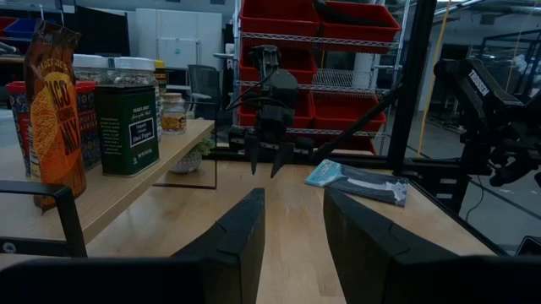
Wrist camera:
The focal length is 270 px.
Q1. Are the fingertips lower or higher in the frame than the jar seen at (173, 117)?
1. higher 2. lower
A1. 2

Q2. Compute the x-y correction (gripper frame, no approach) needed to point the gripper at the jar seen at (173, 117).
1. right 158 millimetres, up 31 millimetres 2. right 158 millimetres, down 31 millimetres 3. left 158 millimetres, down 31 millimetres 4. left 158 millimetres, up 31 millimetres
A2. 3

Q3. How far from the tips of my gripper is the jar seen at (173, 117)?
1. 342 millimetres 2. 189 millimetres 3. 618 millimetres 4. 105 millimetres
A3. 1

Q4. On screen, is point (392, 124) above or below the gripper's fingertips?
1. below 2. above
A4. 2

